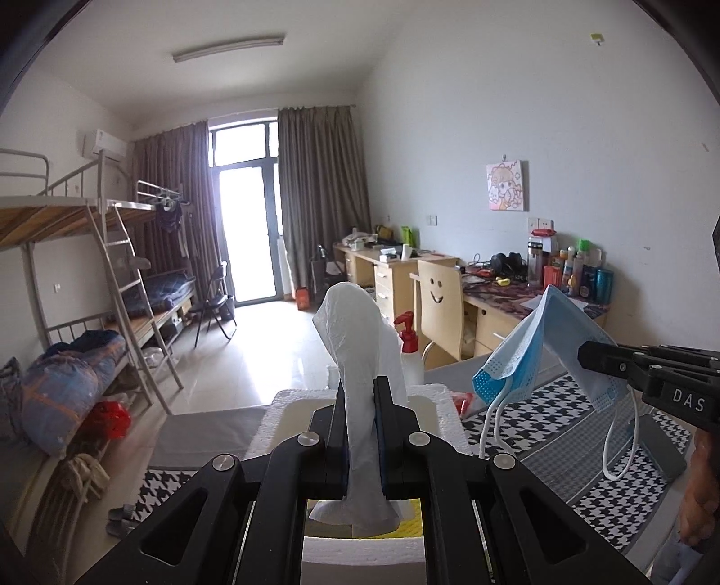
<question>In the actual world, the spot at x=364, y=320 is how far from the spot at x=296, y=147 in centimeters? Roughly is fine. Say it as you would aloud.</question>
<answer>three hundred eighty-three centimetres</answer>
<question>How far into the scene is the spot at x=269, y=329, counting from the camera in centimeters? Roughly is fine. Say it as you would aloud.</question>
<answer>two hundred eighty-three centimetres</answer>
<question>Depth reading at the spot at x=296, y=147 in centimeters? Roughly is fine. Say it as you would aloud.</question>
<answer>three hundred fourteen centimetres</answer>
